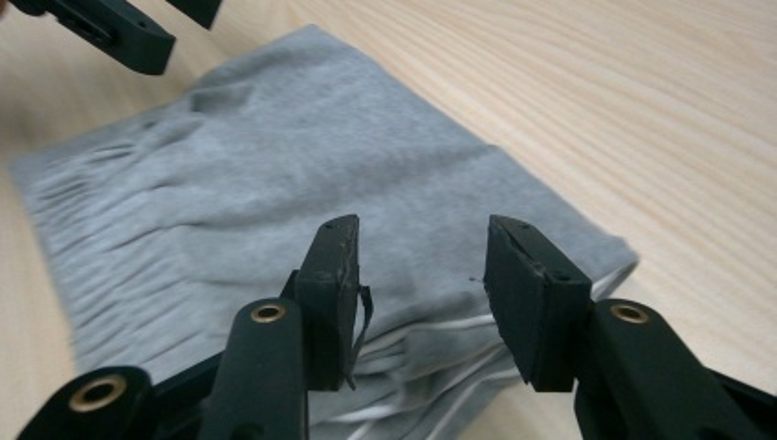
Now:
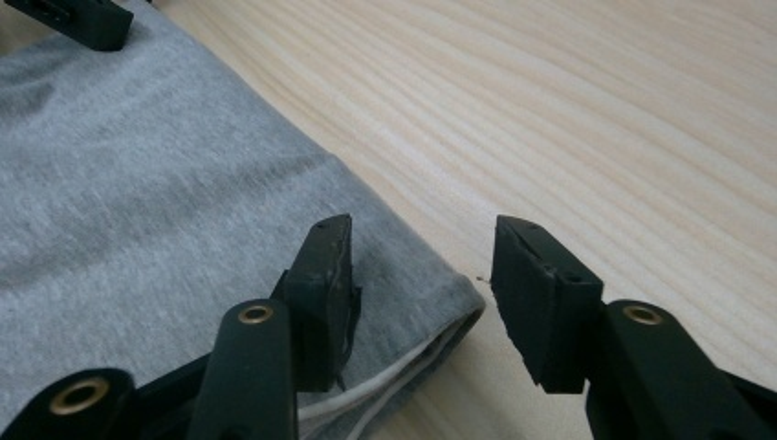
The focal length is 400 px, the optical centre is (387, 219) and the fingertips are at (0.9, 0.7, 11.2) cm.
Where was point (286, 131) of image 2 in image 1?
[459, 127]
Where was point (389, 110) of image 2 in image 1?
[525, 122]
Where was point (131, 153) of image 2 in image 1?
[328, 138]
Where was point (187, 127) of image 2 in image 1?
[376, 121]
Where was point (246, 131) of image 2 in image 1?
[427, 125]
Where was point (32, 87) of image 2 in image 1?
[241, 86]
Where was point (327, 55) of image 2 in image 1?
[470, 78]
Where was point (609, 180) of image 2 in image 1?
[721, 186]
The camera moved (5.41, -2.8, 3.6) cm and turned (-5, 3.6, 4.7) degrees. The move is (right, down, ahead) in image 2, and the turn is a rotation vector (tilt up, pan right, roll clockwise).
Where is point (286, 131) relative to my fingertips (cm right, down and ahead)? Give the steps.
Same point in image 1: (459, 127)
Lens distortion: small
Corrected for the turn = (459, 127) rotated by (5, -3.6, -4.7) degrees = (425, 86)
Parallax in x = 425 - 286 = 139 px
Pixels from centre = 425 - 387 = 38 px
Depth = (focal length * move right - pixels from centre * move ahead) / parallax = (400 * 5.41 - 38 * 3.6) / 139 = (2164 - 136.8) / 139 = 2027.2 / 139 = 14.6 cm
Right of the camera = (x - centre x) * depth / focal length = (286 - 387) * 14.6 / 400 = -3.7 cm
Down from the camera = (y - centre y) * depth / focal length = (131 - 219) * 14.6 / 400 = -3.2 cm
From the fingertips = (right, down, depth) - fingertips = (-3.7, -3.2, 14.6) - (0.9, 0.7, 11.2) = (-4.6, -3.9, 3.4) cm
Between the fingers? no
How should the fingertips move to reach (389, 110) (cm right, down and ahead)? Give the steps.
Same point in image 1: (525, 122)
Lens distortion: small
Corrected for the turn = (525, 122) rotated by (5, -3.6, -4.7) degrees = (491, 76)
Parallax in x = 491 - 389 = 102 px
Pixels from centre = 491 - 387 = 104 px
Depth = (focal length * move right - pixels from centre * move ahead) / parallax = (400 * 5.41 - 104 * 3.6) / 102 = (2164 - 374.4) / 102 = 1789.6 / 102 = 17.5 cm
Right of the camera = (x - centre x) * depth / focal length = (389 - 387) * 17.5 / 400 = 0.1 cm
Down from the camera = (y - centre y) * depth / focal length = (110 - 219) * 17.5 / 400 = -4.8 cm
From the fingertips = (right, down, depth) - fingertips = (0.1, -4.8, 17.5) - (0.9, 0.7, 11.2) = (-0.8, -5.5, 6.3) cm
Between the fingers? no
